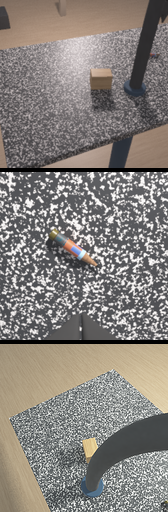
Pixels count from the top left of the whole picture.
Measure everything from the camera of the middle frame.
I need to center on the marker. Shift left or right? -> The lateral correction needed for the marker is to the left.
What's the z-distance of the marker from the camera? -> The marker appears at a camera distance of 239 millimetres.
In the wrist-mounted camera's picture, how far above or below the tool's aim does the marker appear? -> From the hand camera's perspective, the marker is offset from the gripper centerline by 5 millimetres up.
